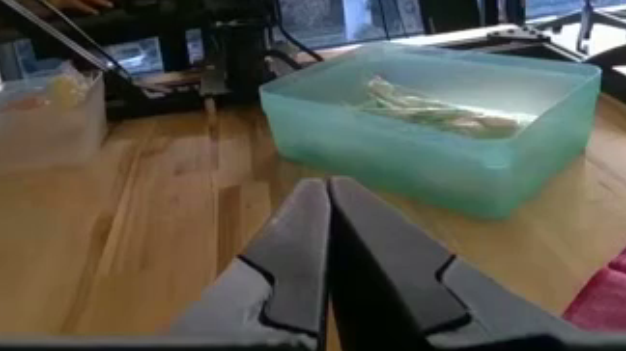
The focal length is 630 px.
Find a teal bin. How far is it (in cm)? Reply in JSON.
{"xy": [476, 176], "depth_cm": 44.4}
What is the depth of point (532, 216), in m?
0.451
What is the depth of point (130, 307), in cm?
40.9
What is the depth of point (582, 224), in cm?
43.5
